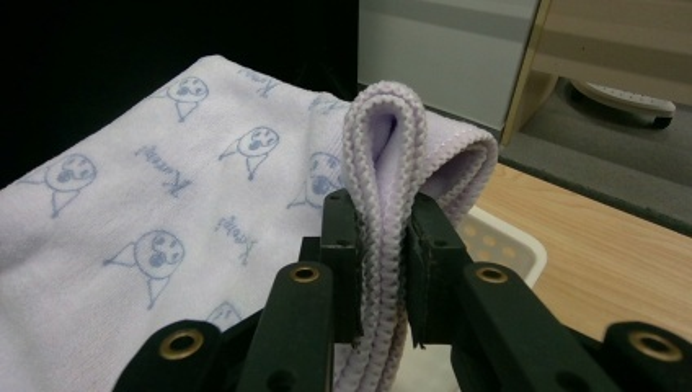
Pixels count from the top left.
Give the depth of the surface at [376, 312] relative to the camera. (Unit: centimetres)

9.0 cm

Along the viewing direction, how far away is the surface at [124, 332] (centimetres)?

10.7 cm

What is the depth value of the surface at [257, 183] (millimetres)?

131 mm

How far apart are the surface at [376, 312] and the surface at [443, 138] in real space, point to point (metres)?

0.051 m

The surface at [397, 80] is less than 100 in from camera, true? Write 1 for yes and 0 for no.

1

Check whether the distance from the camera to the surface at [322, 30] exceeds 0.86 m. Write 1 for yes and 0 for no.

1

